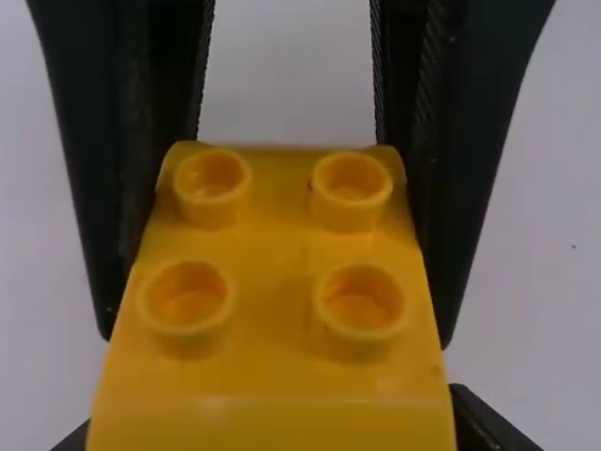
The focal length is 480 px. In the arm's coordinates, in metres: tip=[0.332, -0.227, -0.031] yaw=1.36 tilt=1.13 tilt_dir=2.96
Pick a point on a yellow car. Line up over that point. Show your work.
Yellow car: at (277, 351)
Spot straight below the gripper: (290, 417)
Gap right in the picture ≈ 0.003 m
Gap up in the picture ≈ -0.011 m, after correcting for the viewing angle (in raw pixels, the point is above the landing spot)
Picture right, in the arm's axes = (cos(yaw), sin(yaw)) = (cos(1.36), sin(1.36)) = (0.209, 0.978)
Picture up, in the arm's axes = (-sin(yaw), cos(yaw)) = (-0.978, 0.209)
Move = gap right × picture right + gap up × picture up = 0.003 × (0.209, 0.978) + (-0.011) × (-0.978, 0.209) = (0.011, 0.001) m
Target = tip + move = (0.332, -0.227) + (0.011, 0.001) = (0.343, -0.226) m
Length of the move = √(0.011² + 0.001²) = 0.011 m
Lined up already (within 0.02 m)? 0.011 < 0.02, so yes
